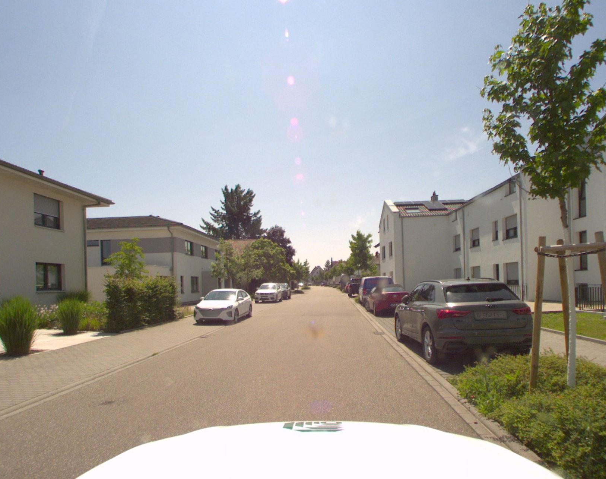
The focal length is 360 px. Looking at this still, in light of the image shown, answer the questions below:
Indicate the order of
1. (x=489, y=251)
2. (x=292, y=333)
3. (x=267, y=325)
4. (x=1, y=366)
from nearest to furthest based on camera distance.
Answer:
1. (x=1, y=366)
2. (x=292, y=333)
3. (x=267, y=325)
4. (x=489, y=251)

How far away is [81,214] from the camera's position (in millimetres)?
18274

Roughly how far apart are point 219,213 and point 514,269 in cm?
6092

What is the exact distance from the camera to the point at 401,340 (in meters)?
9.23

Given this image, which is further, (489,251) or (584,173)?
(489,251)

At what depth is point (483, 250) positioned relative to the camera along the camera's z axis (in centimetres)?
2599

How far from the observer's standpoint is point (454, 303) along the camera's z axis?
6.34m

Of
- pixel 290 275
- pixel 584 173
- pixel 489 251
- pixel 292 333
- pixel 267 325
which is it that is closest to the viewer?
pixel 584 173

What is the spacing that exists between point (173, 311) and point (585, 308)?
18.1 m

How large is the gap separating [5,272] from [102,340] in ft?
19.8

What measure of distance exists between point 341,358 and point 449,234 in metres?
28.3

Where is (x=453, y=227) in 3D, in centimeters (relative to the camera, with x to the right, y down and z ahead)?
(1328, -92, 3215)

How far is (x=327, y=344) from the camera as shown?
915cm

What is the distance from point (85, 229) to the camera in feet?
60.4

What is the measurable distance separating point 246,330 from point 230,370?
6182 mm

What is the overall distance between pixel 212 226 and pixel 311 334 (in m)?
62.6

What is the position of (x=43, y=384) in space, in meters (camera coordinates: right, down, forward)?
(-4.49, 2.49, 6.04)

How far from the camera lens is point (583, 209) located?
20087 millimetres

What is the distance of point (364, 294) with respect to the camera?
22.2 meters

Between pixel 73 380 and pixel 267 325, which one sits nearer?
pixel 73 380

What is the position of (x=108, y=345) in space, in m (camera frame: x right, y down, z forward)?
(-5.47, 2.97, 9.94)

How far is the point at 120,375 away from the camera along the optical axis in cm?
667

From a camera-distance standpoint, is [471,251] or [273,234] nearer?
[471,251]
